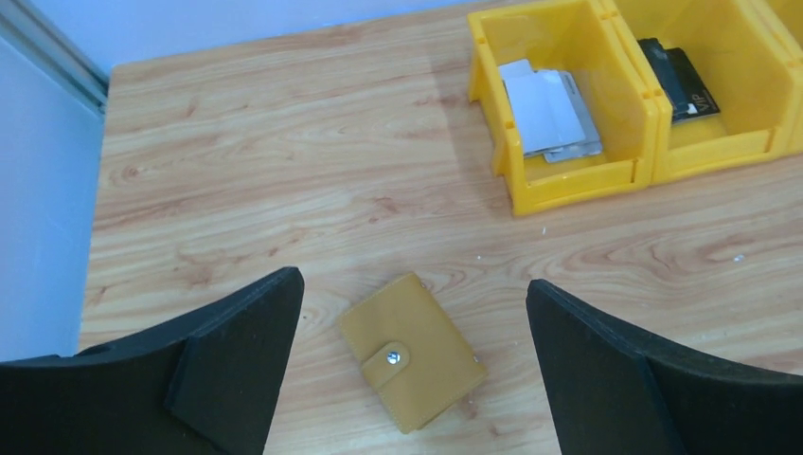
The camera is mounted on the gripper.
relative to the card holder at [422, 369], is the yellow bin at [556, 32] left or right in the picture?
right
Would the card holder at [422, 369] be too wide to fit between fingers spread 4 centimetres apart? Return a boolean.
true
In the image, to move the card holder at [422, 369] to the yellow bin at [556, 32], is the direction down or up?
up
